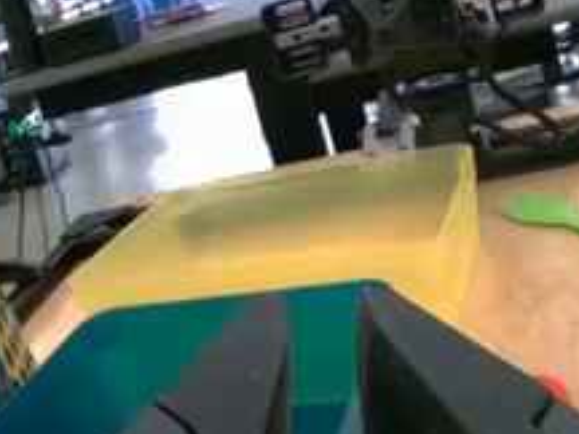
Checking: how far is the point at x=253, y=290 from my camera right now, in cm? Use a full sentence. The camera sees the point at x=253, y=290 at a depth of 52.4 centimeters.
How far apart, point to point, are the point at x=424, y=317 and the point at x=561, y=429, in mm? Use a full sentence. The vector from the point at x=424, y=317 to the point at x=561, y=429 has a length of 27 millimeters.
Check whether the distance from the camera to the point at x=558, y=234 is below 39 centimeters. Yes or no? No
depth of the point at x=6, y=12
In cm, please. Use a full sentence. The point at x=6, y=12 lies at roughly 104.7 centimeters from the camera.
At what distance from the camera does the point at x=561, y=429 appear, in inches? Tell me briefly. The depth of the point at x=561, y=429 is 2.8 inches.
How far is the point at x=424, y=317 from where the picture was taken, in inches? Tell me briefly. The point at x=424, y=317 sits 3.8 inches from the camera.
